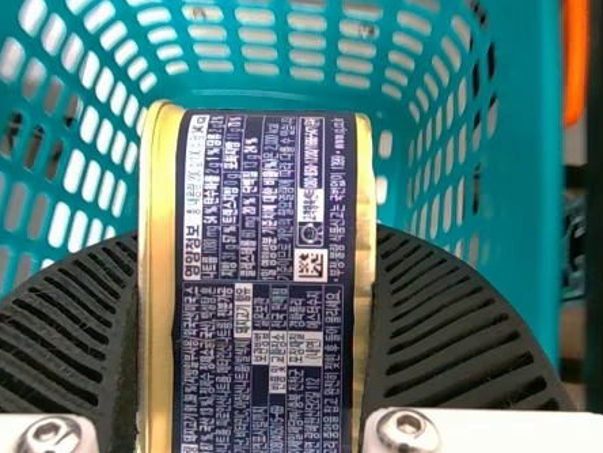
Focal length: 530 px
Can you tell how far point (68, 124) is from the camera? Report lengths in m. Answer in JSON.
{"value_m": 0.308}
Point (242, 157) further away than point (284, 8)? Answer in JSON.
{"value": false}
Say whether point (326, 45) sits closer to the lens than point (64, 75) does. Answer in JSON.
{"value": false}
